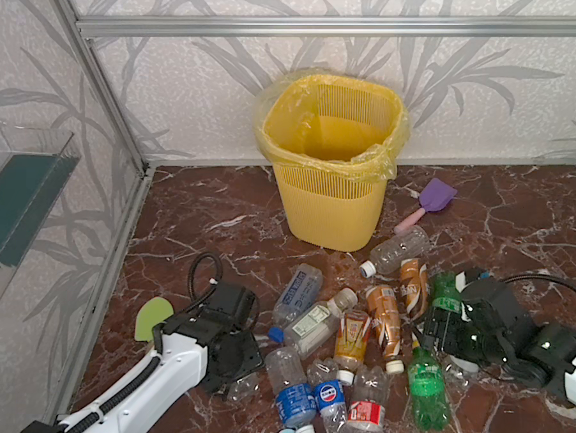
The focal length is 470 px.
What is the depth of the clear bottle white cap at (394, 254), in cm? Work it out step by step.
Edges: (360, 272), (428, 235)
Physical size ≈ 17.5 cm
Apparent size = sqrt((428 - 360)^2 + (272 - 235)^2) = 77 px
Distance from the camera = focal length * physical size / apparent size = 470 * 17.5 / 77 = 106.8 cm
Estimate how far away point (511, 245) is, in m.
1.082
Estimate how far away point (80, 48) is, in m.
0.982
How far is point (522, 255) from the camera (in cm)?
106.7
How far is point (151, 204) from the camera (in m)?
1.163
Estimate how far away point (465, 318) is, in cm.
74.3
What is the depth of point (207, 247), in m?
1.077
